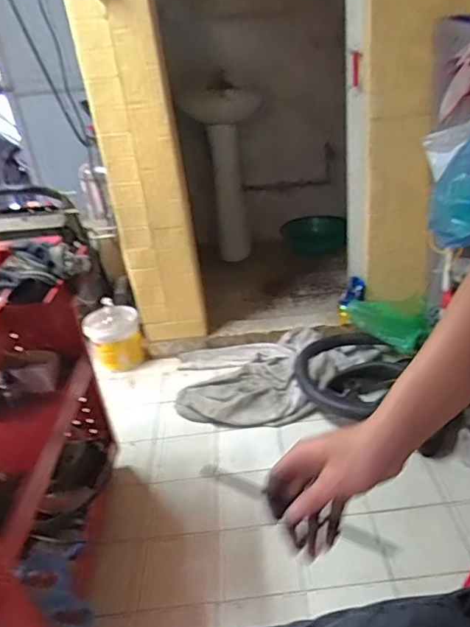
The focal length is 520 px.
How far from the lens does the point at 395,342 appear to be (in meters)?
1.79

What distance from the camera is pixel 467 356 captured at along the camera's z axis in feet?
1.50

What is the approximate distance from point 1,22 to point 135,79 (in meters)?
1.09

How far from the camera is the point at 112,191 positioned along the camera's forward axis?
1.76 meters

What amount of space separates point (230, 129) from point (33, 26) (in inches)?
34.62

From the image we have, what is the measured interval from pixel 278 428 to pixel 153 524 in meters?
0.45

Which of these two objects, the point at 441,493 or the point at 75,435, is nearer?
the point at 441,493

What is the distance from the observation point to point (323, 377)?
5.520 ft

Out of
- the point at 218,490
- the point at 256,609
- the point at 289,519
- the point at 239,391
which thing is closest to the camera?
the point at 289,519

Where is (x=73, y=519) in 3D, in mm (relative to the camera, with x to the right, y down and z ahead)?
(-392, 501, 1256)

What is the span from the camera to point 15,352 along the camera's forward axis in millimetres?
1343

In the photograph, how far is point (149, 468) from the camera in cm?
150.0

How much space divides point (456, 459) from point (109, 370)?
47.34 inches

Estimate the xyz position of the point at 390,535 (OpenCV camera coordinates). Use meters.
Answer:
(0.368, 0.525, 1.184)

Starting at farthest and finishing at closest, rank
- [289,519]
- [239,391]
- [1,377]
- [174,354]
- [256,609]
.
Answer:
[174,354] → [239,391] → [1,377] → [256,609] → [289,519]

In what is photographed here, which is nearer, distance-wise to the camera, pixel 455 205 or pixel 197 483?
pixel 455 205

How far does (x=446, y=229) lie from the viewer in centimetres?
137.8

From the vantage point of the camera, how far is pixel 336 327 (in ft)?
6.50

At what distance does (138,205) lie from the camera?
1776 millimetres

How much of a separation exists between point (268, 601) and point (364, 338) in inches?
39.97

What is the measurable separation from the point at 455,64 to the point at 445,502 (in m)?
1.26

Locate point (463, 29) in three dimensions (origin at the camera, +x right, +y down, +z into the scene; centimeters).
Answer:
(66.6, -82.2, 155.5)

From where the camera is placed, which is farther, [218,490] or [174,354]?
[174,354]
